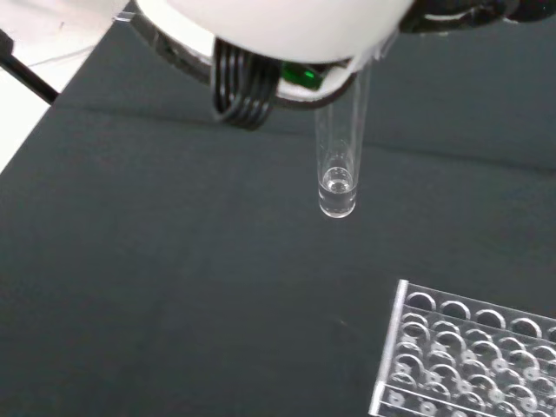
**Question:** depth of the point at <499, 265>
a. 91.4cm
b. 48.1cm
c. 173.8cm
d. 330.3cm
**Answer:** b

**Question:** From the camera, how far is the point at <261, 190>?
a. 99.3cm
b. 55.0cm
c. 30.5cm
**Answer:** b

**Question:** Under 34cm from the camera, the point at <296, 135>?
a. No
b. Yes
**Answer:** a

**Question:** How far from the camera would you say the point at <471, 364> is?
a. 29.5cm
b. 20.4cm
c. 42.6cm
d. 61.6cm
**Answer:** c

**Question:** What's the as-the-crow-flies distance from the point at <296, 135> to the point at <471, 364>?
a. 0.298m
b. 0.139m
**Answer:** a

